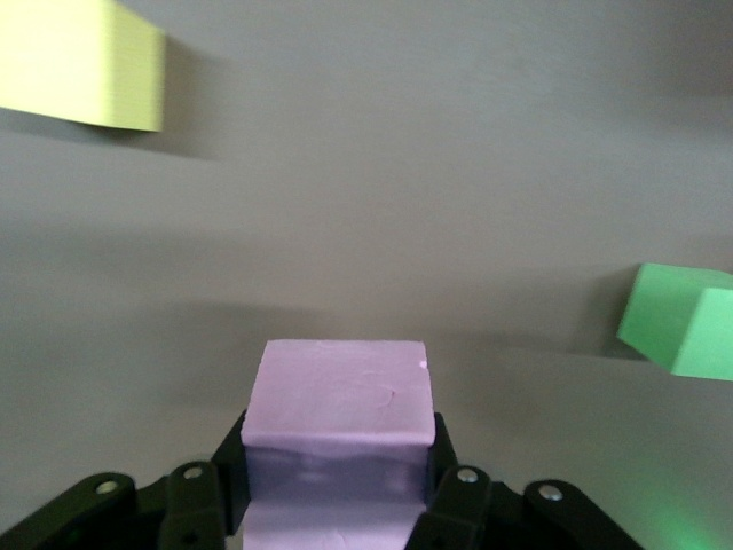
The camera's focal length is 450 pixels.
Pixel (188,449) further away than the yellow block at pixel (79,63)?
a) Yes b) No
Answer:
a) Yes
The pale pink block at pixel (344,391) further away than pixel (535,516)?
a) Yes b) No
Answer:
a) Yes
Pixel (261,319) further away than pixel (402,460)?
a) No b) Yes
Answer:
b) Yes
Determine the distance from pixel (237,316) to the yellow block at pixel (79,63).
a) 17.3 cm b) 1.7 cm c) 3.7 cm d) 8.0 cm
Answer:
a) 17.3 cm
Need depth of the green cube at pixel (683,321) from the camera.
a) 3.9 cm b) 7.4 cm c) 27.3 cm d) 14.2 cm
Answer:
c) 27.3 cm
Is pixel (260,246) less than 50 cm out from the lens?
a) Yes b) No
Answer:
a) Yes
